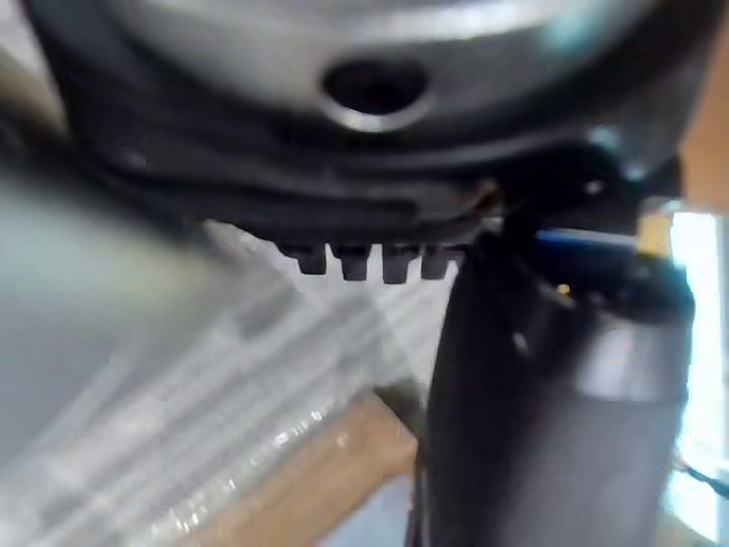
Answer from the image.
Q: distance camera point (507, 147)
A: 47 mm
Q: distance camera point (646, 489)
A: 44 mm
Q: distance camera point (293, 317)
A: 709 mm
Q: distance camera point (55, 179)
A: 98 mm
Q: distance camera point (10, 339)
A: 110 mm
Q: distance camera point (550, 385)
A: 44 mm
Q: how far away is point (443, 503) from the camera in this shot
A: 65 mm
